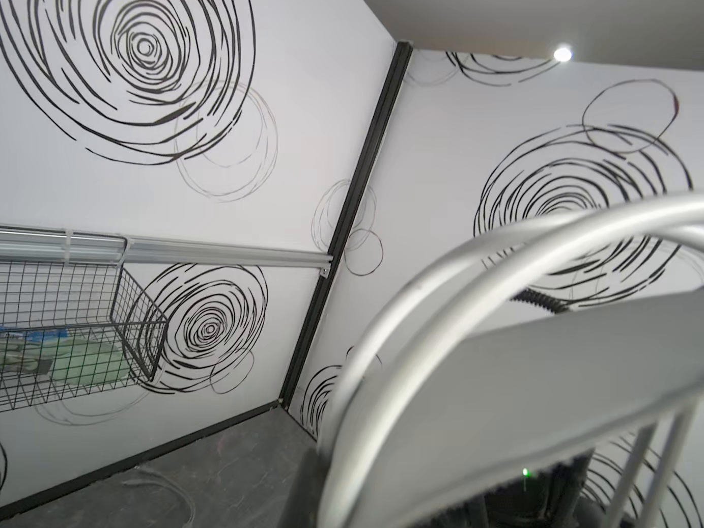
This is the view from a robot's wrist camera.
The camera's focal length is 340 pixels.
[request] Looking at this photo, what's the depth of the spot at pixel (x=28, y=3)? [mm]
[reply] 343 millimetres
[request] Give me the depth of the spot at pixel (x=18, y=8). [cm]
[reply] 34.0 centimetres
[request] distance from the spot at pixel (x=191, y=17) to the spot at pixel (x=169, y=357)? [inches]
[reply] 21.9 inches
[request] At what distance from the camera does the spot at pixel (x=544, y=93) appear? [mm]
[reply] 679 millimetres
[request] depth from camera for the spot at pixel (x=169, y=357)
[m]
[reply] 0.662 metres
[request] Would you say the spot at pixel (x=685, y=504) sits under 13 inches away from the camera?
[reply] no
